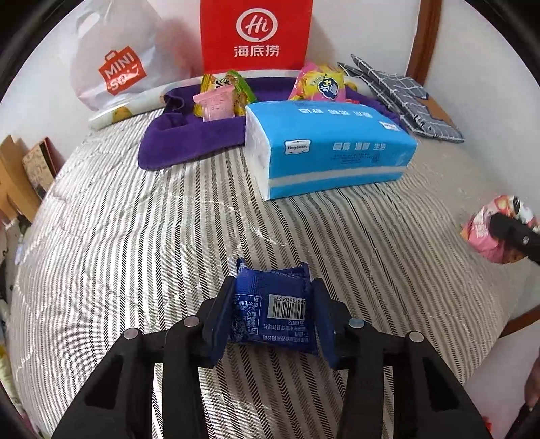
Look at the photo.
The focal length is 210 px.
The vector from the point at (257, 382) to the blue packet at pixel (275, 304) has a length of 4.9 cm.
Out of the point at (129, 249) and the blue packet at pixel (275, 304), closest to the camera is the blue packet at pixel (275, 304).
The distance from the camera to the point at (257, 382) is 9.3 cm.
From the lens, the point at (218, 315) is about 8.0 cm away.
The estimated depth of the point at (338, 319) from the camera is 7.7 cm.
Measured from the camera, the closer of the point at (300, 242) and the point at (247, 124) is the point at (300, 242).
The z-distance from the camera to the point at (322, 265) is 13.8 cm.
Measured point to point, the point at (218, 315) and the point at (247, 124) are 16.8 cm apart.
